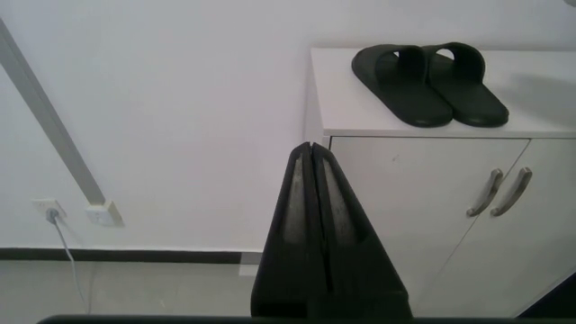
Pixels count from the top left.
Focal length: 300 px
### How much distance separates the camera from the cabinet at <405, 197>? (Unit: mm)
388 mm.

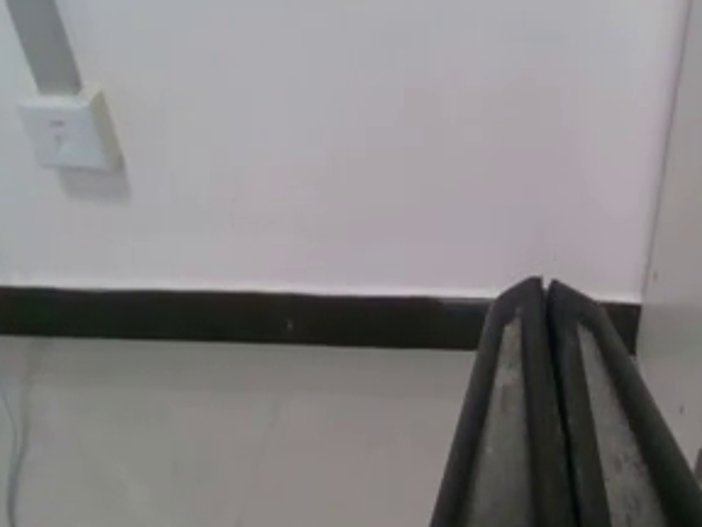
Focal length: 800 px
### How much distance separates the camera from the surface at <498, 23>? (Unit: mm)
660 mm.

